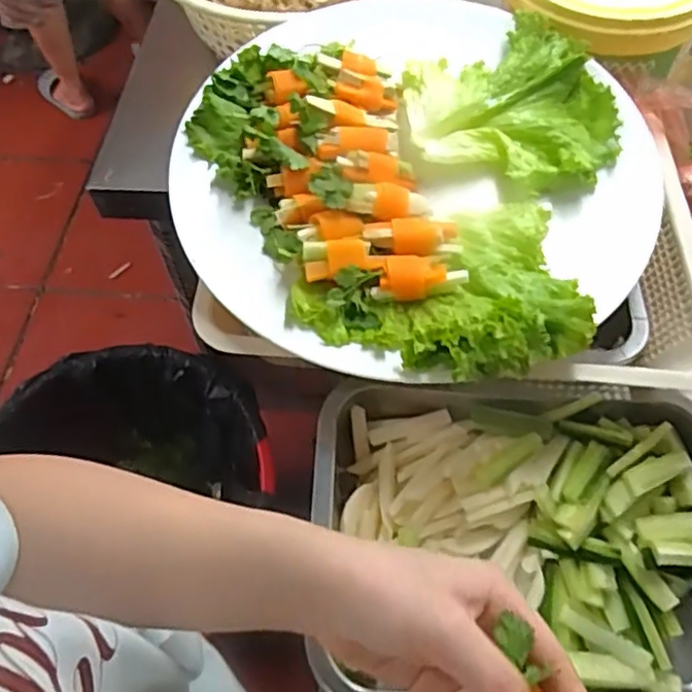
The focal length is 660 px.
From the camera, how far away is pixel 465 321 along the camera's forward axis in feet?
1.318

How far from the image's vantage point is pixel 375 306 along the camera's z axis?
0.442 metres

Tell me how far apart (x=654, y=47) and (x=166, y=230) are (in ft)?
1.818

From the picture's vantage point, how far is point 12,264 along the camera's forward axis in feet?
5.376

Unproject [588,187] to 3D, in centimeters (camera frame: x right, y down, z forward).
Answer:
(17.8, -11.9, 48.1)

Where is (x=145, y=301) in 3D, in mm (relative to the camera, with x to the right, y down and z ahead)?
(-478, -115, 1552)

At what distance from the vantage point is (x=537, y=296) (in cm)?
42.3

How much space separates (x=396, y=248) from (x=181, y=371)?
0.598 metres

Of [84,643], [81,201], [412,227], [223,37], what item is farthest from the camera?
[81,201]

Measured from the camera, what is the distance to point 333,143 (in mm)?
476

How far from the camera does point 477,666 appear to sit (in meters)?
0.280

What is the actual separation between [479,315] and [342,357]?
0.088 metres

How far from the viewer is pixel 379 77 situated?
51.9cm

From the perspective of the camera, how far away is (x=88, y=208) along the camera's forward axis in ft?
5.635

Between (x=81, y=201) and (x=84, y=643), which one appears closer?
(x=84, y=643)

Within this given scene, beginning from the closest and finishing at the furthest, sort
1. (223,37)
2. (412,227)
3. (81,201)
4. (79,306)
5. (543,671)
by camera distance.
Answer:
(543,671) → (412,227) → (223,37) → (79,306) → (81,201)

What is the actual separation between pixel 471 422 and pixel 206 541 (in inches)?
8.56

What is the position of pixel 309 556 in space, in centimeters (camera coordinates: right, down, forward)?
(-1.8, 9.0, 31.8)

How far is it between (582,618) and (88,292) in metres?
1.392

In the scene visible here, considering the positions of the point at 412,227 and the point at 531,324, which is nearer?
the point at 531,324

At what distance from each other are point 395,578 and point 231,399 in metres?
0.672

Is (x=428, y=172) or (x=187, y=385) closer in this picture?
(x=428, y=172)

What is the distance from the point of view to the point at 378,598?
30.0 centimetres
